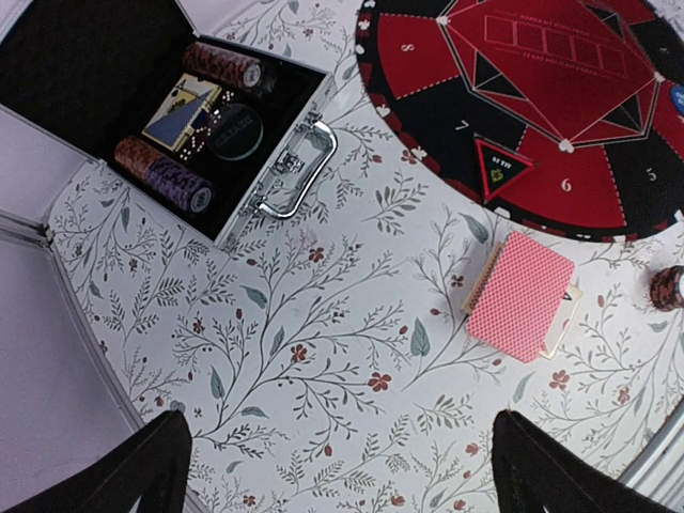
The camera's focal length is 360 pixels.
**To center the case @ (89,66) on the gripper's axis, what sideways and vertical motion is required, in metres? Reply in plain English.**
To line the gripper up with the case @ (89,66) in its own frame, it should move 0.255m to the left and 0.137m up.

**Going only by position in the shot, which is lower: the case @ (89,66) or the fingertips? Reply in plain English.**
The fingertips are lower in the shot.

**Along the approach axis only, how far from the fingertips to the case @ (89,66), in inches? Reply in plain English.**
Moving straight along its axis, the tool tip reaches the level of the case @ (89,66) after 10.6in.

